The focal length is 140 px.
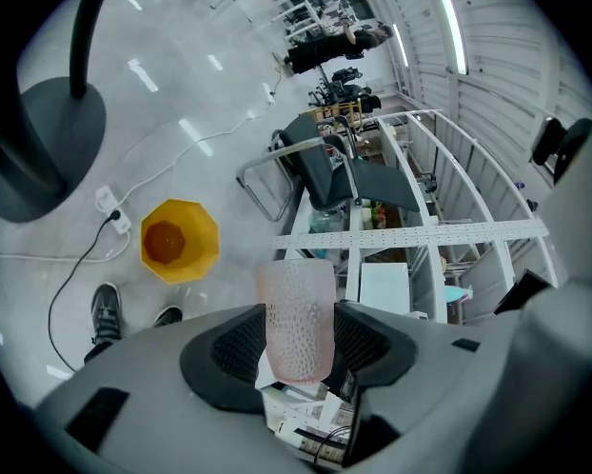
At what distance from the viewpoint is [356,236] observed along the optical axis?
821 mm

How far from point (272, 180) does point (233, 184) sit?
39.5cm

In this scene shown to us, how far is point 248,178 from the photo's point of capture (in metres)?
0.907

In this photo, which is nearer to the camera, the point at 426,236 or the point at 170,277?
the point at 170,277

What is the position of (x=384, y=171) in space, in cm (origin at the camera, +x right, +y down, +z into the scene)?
(60.8, -45.2, 84.7)

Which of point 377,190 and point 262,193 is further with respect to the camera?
point 262,193

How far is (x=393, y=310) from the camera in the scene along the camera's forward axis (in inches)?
22.56

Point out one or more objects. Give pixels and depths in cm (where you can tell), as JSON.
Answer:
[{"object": "bin", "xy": [178, 241], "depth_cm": 51.8}, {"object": "cup", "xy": [299, 320]}, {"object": "black chair", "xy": [323, 172], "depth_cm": 83.7}]

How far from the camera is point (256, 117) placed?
3.072 ft

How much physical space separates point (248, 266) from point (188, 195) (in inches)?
20.80

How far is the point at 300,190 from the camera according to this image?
150.3 cm

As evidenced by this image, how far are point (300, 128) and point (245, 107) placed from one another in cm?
63.2

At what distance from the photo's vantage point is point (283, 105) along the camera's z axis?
50.31 inches

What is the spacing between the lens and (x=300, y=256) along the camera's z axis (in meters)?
1.055

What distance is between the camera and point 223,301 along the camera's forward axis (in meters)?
0.703

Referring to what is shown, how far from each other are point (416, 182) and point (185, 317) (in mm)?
1560

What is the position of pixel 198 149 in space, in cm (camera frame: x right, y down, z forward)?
(-50.3, -44.3, 58.9)
